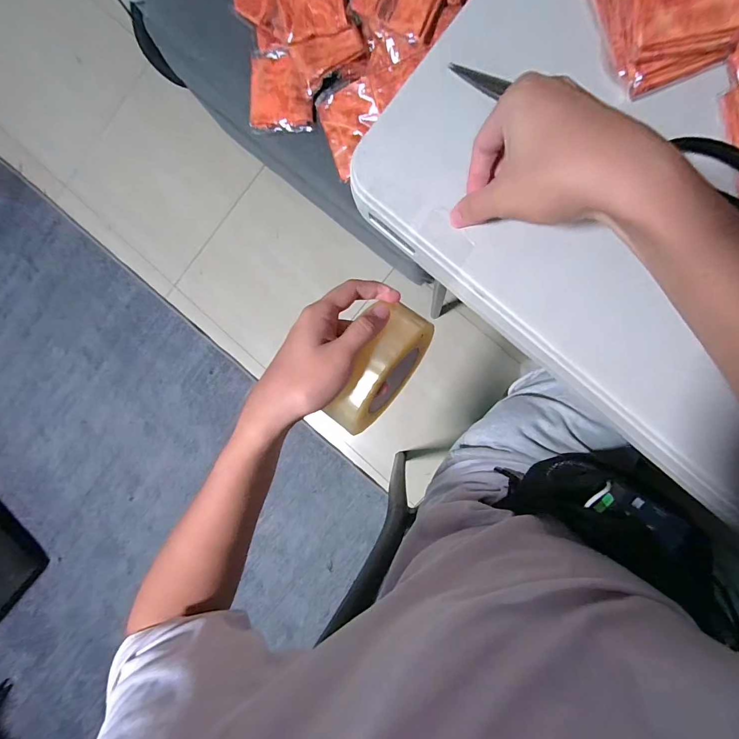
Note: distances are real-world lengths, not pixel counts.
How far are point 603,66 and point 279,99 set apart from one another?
1.885ft

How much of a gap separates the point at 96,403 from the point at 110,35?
1160 millimetres

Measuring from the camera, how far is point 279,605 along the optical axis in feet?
3.701

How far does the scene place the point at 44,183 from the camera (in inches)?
51.13

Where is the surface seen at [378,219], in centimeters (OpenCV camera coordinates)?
(1.0, -13.3, 33.3)

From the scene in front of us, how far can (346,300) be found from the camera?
1.022ft

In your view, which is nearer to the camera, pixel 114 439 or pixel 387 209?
pixel 387 209

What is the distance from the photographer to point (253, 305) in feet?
3.834

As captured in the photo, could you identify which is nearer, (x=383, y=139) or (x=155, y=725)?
(x=155, y=725)

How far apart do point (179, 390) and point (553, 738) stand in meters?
1.268

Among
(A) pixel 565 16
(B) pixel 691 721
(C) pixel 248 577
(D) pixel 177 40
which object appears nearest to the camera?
(B) pixel 691 721

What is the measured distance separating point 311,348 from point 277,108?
0.615 metres

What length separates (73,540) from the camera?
1.255 metres

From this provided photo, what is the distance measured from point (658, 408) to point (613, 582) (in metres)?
0.153

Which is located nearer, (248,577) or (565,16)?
(565,16)

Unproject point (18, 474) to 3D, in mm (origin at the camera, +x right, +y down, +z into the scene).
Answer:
(-1217, 372, 1318)

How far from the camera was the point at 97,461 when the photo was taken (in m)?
1.247

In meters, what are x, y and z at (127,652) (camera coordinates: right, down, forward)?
(-0.181, 0.215, 0.272)

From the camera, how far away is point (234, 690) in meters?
0.203

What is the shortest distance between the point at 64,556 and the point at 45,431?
0.435 m

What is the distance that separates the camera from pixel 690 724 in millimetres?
171

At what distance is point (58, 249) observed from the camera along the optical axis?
1.300m

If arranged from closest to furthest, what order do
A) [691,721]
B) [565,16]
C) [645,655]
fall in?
[691,721] → [645,655] → [565,16]
